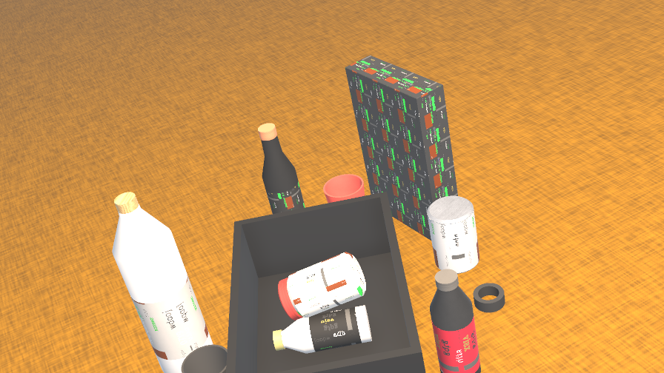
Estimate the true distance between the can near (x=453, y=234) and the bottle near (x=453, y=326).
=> Somewhere around 24cm.
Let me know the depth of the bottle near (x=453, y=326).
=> Looks like 113cm.
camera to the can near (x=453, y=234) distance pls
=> Somewhere near 134cm.
